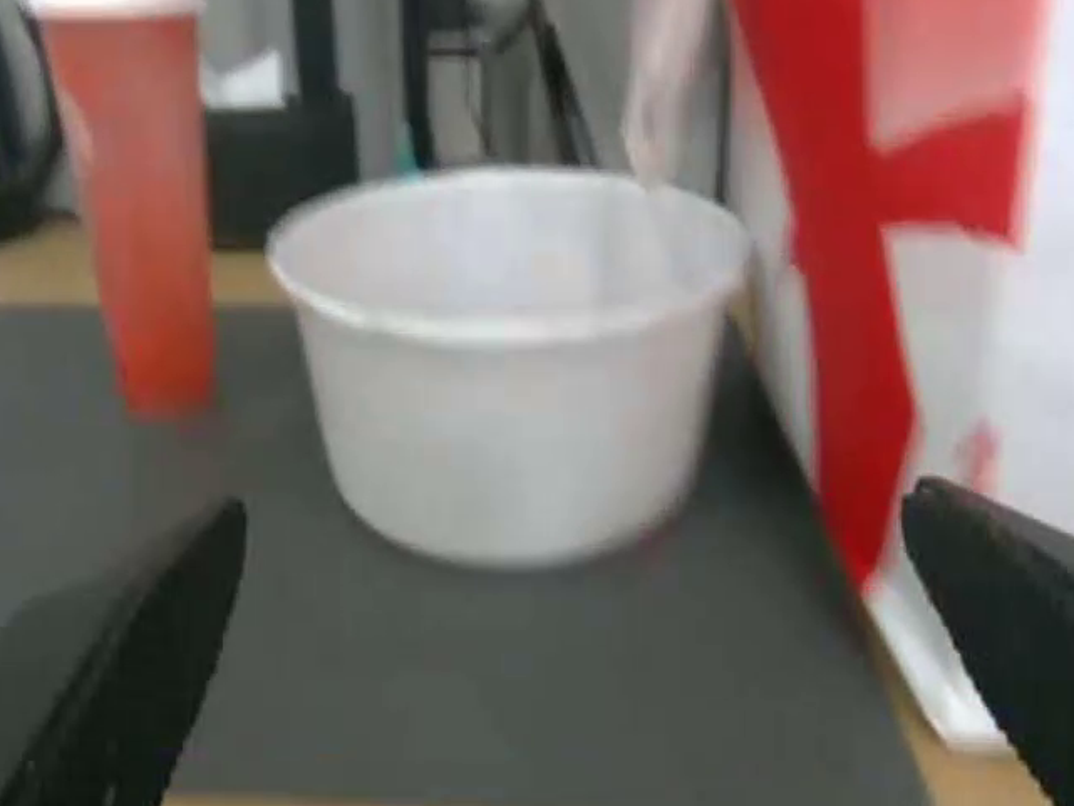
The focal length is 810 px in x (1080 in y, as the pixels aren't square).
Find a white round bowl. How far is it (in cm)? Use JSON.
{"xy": [511, 362], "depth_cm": 31.0}
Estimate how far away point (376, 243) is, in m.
0.484
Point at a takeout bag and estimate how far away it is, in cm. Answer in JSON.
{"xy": [1024, 208], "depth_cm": 22.9}
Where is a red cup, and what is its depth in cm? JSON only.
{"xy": [134, 195], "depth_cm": 44.1}
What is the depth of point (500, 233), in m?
0.521
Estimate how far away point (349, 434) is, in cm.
36.3
